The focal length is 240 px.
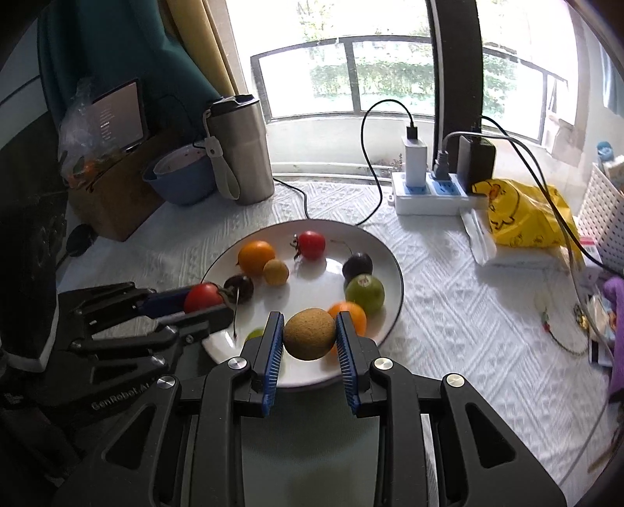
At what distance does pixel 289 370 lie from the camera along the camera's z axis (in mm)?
155

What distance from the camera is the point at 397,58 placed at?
3.817ft

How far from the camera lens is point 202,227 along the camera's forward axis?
335 mm

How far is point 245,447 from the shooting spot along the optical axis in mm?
125

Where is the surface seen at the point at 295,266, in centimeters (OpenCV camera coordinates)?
(-1.4, 1.2, 24.0)

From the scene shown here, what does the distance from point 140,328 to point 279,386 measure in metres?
0.19

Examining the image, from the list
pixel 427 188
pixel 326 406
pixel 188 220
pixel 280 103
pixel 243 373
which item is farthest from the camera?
pixel 280 103

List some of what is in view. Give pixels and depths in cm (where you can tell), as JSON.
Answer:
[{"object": "red tomato", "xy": [203, 296], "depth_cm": 15.3}, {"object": "brown kiwi", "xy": [309, 334], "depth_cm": 10.6}, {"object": "white plate", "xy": [390, 273], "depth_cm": 18.9}, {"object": "yellow bag", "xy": [523, 215]}]

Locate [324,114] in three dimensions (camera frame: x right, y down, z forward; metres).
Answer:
(0.124, -1.090, 1.632)

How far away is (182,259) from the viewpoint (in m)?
0.29

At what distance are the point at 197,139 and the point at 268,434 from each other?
55.1 centimetres

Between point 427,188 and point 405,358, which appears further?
point 427,188

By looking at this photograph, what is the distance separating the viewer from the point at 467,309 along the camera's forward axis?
0.566ft

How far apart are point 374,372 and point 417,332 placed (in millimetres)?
119

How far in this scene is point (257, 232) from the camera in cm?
25.4

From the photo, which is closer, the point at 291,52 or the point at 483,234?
the point at 483,234

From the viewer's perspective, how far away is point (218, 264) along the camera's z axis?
228 mm

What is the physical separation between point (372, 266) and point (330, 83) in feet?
5.84
